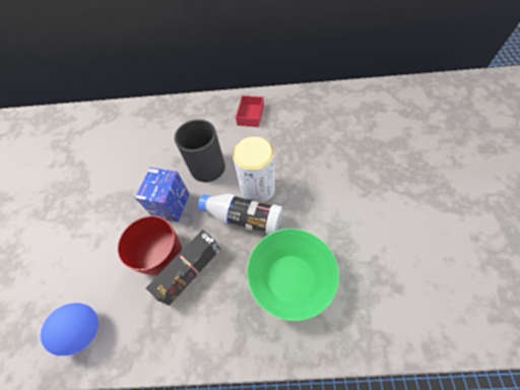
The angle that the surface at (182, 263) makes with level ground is 1 degree.
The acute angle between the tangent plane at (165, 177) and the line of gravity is 90 degrees.
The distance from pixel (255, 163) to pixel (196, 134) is 17.5 cm.
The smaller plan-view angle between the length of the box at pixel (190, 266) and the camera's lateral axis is 50 degrees.
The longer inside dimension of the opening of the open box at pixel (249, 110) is 6.7 cm.
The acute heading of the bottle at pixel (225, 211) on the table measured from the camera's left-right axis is 17 degrees.
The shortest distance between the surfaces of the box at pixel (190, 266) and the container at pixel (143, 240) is 0.8 cm.
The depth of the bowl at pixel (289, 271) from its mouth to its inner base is 4.8 cm.
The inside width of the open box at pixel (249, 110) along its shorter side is 4.8 cm.
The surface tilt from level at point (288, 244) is 57 degrees.
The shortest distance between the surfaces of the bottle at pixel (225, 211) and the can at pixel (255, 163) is 0.7 cm.
